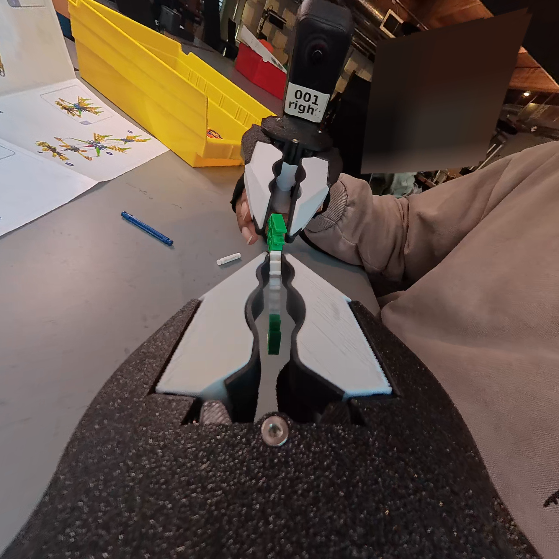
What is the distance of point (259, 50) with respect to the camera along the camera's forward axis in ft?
3.908

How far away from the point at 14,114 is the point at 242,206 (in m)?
0.276

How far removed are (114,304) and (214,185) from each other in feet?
0.849

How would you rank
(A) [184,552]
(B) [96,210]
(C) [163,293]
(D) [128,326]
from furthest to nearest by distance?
1. (B) [96,210]
2. (C) [163,293]
3. (D) [128,326]
4. (A) [184,552]

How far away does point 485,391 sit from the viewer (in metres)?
0.193

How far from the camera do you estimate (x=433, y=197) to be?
14.54 inches

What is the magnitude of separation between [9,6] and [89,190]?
217 mm

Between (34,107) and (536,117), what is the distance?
7412 millimetres

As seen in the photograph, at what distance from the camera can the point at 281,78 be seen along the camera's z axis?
111.4 cm

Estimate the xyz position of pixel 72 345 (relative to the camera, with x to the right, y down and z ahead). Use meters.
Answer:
(-0.127, 0.040, 0.145)

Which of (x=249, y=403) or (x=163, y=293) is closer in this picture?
(x=249, y=403)

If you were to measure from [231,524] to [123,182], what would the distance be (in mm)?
327

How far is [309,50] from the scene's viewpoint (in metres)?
0.190

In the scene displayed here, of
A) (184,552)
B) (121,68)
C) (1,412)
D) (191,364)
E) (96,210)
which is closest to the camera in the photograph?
(184,552)

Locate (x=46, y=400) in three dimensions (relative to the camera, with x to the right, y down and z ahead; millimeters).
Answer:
(-122, 63, 124)

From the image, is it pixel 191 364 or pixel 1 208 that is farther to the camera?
pixel 1 208

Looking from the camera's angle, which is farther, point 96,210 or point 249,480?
point 96,210

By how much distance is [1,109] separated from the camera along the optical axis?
0.255 m

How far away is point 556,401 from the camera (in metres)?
0.162

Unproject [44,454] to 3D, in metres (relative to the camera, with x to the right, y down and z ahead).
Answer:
(-0.111, 0.082, 0.111)

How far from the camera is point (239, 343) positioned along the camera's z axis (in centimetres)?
7.8

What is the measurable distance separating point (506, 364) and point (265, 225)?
0.223 metres

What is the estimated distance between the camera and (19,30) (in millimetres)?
262
